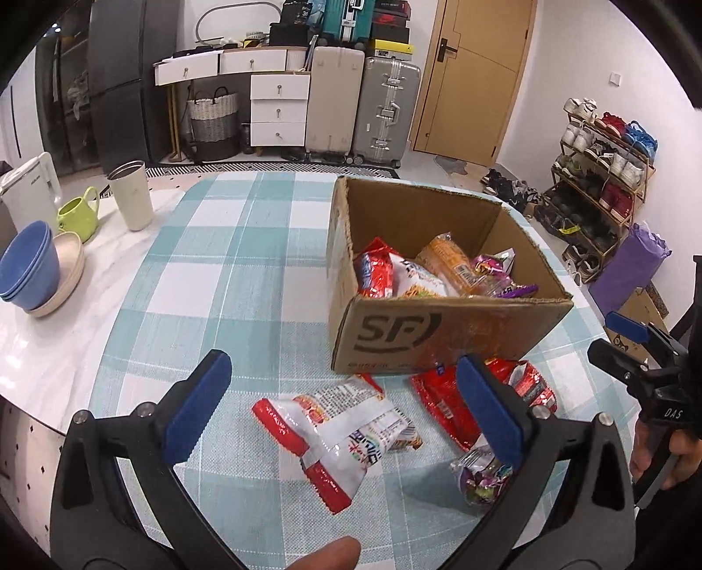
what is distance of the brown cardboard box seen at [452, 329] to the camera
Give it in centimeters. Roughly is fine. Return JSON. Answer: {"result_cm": 19}
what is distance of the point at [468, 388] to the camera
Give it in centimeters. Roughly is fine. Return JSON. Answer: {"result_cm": 9}
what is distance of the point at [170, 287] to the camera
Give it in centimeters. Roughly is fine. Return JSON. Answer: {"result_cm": 29}
